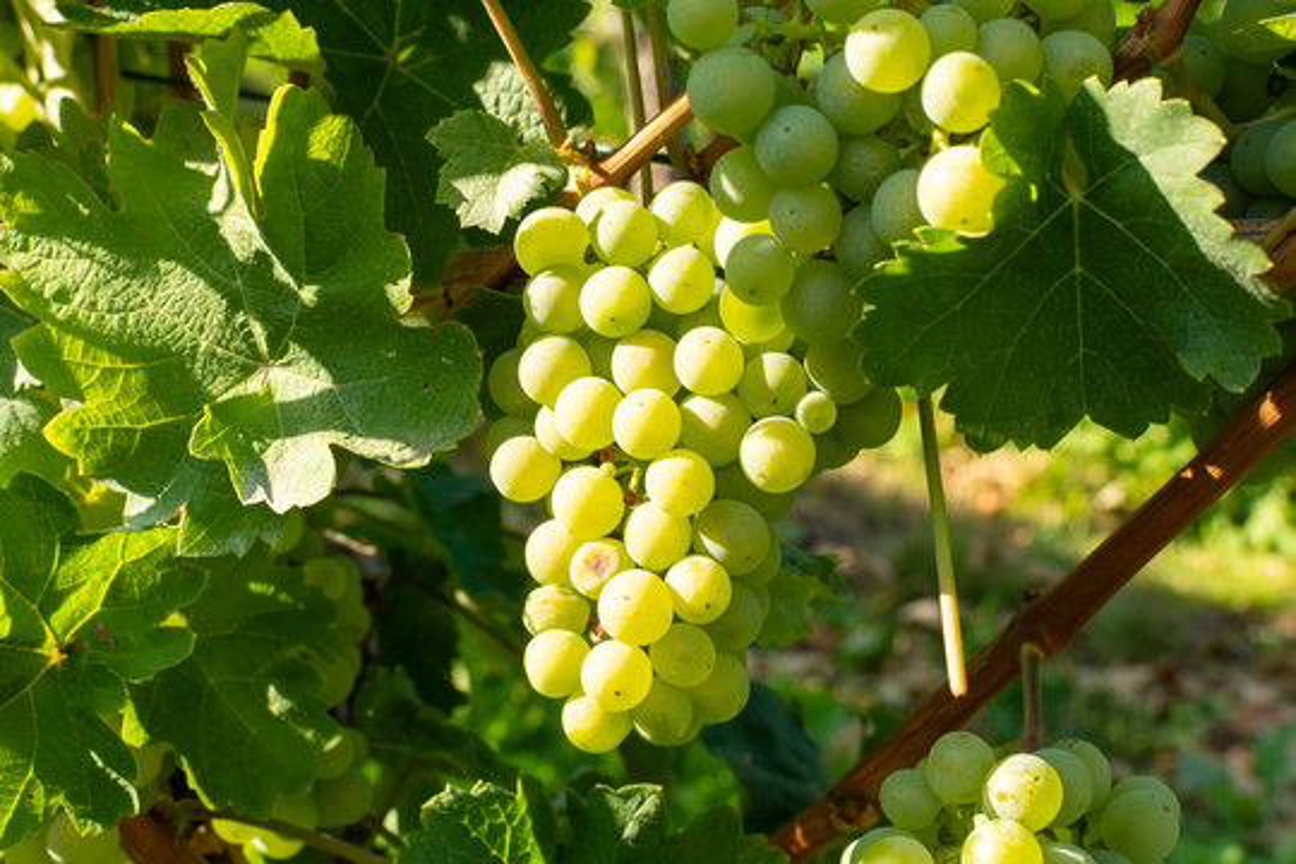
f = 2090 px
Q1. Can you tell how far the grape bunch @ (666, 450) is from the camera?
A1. ~44.8 centimetres

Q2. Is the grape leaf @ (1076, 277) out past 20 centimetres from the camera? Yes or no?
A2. yes

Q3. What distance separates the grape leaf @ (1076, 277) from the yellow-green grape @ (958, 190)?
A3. ~3.9 centimetres

